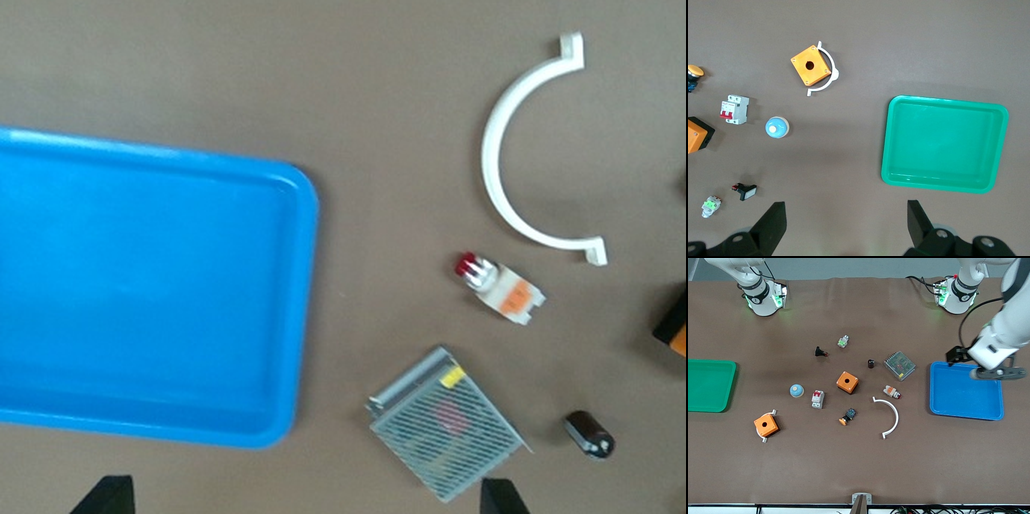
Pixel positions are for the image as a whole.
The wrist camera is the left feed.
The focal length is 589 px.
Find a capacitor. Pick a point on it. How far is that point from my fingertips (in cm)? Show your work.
Where the fingertips would meet: at (307, 510), depth ≈ 16.4 cm
Capacitor: at (589, 434), depth ≈ 54.6 cm
Ahead = object depth - fingertip depth = 54.6 - 16.4 = 38.2 cm
Right of the fingertips ≈ 24.0 cm
Down from the fingertips ≈ 7.4 cm
Distance = sqrt(ahead^2 + right^2 + down^2) = sqrt(38.2^2 + 24.0^2 + 7.4^2) = 45.7 cm
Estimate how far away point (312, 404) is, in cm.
57.3
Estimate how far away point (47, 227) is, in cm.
52.0
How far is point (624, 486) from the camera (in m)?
0.610
